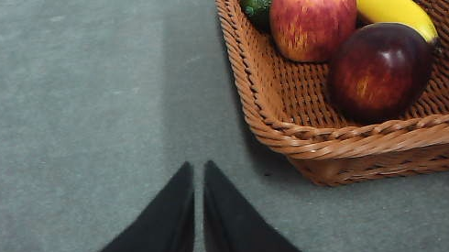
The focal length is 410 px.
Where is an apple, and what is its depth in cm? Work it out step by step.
Position in the image: (313, 9)
Edges: (269, 17), (356, 17)
Size in pixels = 356 - 269 = 87 px
Real size: about 6.7 cm
Distance from the camera = focal length * real size / size in pixels = 410 * 6.7 / 87 = 31.6 cm
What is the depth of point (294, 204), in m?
0.248
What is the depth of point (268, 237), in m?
0.081
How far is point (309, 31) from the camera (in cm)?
32.2
